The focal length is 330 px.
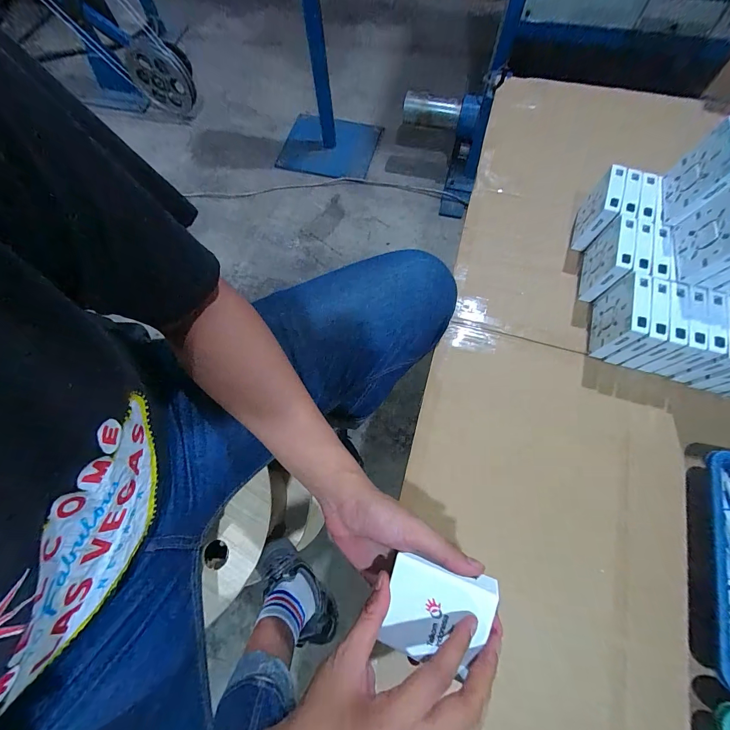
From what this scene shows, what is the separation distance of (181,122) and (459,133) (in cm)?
135.2

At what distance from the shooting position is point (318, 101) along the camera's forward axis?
4.964 feet

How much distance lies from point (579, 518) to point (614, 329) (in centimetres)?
24.7

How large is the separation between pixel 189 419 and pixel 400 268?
0.312 m

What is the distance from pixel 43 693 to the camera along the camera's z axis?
0.293 metres

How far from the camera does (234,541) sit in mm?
486

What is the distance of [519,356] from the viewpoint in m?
0.487

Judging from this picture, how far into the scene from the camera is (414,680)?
238 millimetres

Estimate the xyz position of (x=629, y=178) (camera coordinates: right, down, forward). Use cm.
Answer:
(37.8, -26.6, 47.8)

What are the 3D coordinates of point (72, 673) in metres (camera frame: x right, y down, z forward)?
(-0.267, 0.281, 0.304)

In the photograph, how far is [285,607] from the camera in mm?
617

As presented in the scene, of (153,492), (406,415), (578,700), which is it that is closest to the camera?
(153,492)

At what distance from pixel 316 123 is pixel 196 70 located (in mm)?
788

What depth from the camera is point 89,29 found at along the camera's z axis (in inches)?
55.18

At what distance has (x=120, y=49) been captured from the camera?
4.771 ft

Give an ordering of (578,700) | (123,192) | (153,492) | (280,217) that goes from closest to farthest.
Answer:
(123,192) → (153,492) → (578,700) → (280,217)

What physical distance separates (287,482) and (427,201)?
1.345 m

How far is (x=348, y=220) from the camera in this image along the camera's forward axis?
59.48 inches

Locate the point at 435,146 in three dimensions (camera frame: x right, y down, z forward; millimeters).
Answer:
(334, -1026, 1574)

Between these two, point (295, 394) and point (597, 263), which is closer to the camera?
point (295, 394)

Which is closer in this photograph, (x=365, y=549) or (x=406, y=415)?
(x=365, y=549)

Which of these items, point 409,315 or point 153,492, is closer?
point 153,492

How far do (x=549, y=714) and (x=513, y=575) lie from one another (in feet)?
0.435
